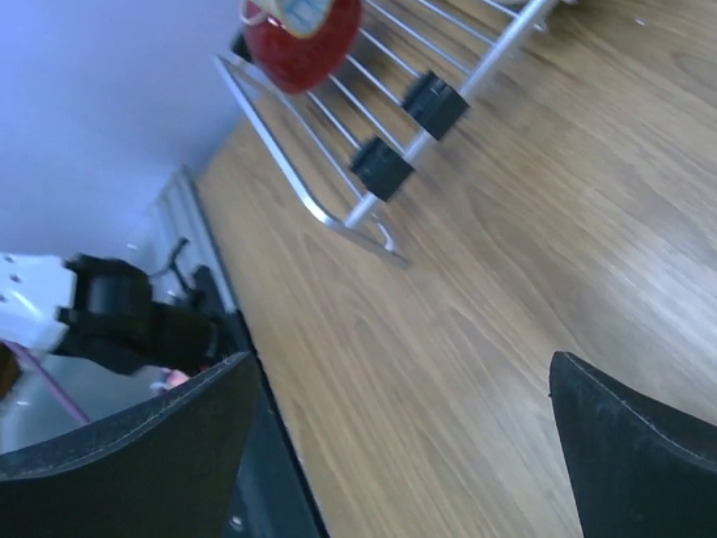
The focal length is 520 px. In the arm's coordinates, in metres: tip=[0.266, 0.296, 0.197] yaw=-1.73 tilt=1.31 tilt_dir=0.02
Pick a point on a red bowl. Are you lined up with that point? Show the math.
Red bowl: pixel (295, 62)
Spot straight below the gripper: (598, 429)
Gap right in the image ≈ -0.197 m
Gap up in the image ≈ 0.327 m
Image right, in the arm's axes = (cos(yaw), sin(yaw)) = (cos(-1.73), sin(-1.73)) = (-0.159, -0.987)
Image up, in the arm's axes = (-sin(yaw), cos(yaw)) = (0.987, -0.159)
Move = gap right × image right + gap up × image up = -0.197 × (-0.159, -0.987) + 0.327 × (0.987, -0.159) = (0.354, 0.142) m
Target = tip + move = (0.266, 0.296) + (0.354, 0.142) = (0.620, 0.438) m
Distance to move = √(0.354² + 0.142²) = 0.381 m
Lined up (within 0.02 m)? 0.381 ≥ 0.02, so no
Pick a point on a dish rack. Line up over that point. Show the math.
Dish rack: pixel (382, 162)
Spot straight below the gripper: (598, 429)
Gap right in the image ≈ -0.090 m
Gap up in the image ≈ 0.168 m
Image right, in the arm's axes = (cos(yaw), sin(yaw)) = (cos(-1.73), sin(-1.73)) = (-0.159, -0.987)
Image up, in the arm's axes = (-sin(yaw), cos(yaw)) = (0.987, -0.159)
Move = gap right × image right + gap up × image up = -0.090 × (-0.159, -0.987) + 0.168 × (0.987, -0.159) = (0.180, 0.062) m
Target = tip + move = (0.266, 0.296) + (0.180, 0.062) = (0.446, 0.358) m
Distance to move = √(0.180² + 0.062²) = 0.190 m
Lined up to begin with (within 0.02 m)? 0.190 ≥ 0.02, so no
